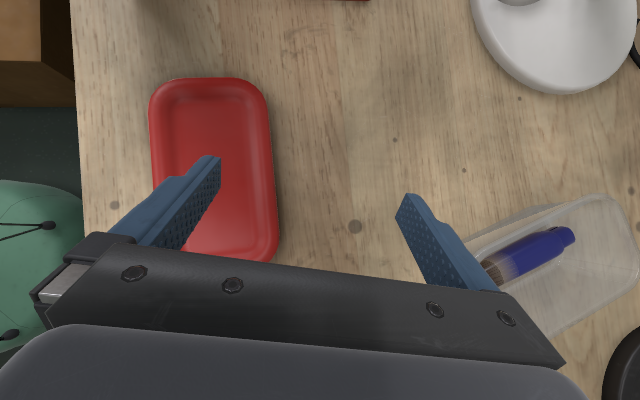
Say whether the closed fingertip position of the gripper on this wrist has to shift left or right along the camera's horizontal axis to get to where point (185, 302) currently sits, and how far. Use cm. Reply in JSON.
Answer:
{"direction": "left", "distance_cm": 2.5}

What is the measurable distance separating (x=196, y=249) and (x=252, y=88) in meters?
0.146

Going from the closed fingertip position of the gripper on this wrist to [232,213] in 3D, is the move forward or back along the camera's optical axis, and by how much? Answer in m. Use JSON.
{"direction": "forward", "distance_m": 0.061}

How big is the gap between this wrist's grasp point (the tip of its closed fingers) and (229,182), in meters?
0.098

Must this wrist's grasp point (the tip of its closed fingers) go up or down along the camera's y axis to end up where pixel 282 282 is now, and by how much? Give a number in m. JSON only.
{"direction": "down", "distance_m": 0.026}

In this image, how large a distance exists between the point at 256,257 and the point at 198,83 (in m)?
0.155

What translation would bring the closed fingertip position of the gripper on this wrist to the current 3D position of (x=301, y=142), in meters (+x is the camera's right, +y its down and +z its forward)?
(-0.015, -0.049, 0.086)

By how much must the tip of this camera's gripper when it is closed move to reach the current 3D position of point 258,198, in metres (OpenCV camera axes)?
(-0.050, 0.005, 0.064)

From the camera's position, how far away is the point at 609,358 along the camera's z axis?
279 mm

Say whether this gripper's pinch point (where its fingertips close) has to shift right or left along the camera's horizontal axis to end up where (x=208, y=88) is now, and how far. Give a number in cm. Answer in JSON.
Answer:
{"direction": "left", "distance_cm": 9.2}

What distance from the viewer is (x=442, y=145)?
261 millimetres

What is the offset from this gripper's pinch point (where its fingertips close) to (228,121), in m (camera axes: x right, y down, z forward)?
(-0.077, -0.062, 0.065)

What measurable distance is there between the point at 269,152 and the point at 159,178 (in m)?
0.091

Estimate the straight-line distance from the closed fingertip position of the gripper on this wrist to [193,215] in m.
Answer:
0.069

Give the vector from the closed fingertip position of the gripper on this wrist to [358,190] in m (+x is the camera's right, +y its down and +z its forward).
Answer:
(0.041, -0.003, 0.092)

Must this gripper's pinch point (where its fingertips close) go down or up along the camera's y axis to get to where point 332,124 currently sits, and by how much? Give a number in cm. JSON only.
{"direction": "up", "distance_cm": 6.8}

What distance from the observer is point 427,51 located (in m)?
0.264

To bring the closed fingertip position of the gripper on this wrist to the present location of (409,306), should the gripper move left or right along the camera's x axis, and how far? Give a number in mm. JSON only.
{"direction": "right", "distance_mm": 26}

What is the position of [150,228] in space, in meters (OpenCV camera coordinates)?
(-0.056, 0.009, 0.083)

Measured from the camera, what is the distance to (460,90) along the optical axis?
0.267 m
